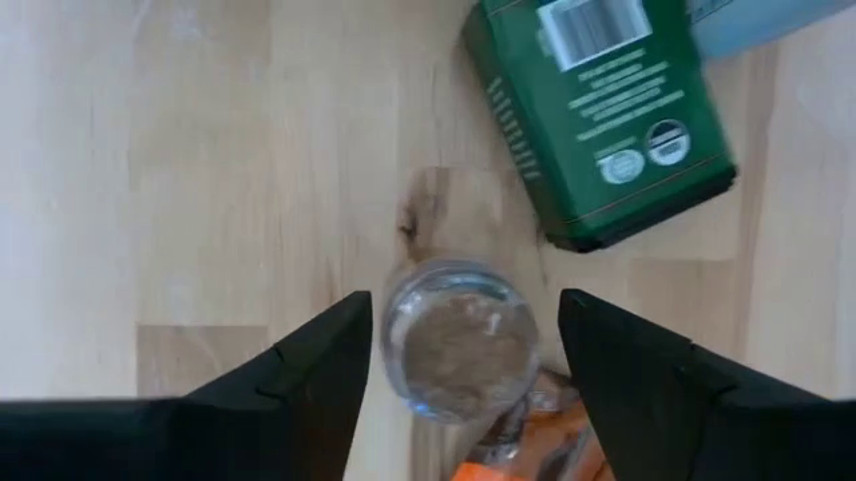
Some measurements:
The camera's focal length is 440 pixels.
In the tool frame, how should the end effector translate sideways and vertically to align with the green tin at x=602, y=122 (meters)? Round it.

Right: 0.04 meters / up: 0.04 meters.

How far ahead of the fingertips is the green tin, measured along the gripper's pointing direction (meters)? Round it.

0.03 meters.

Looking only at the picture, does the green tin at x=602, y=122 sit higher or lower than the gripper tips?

Higher.

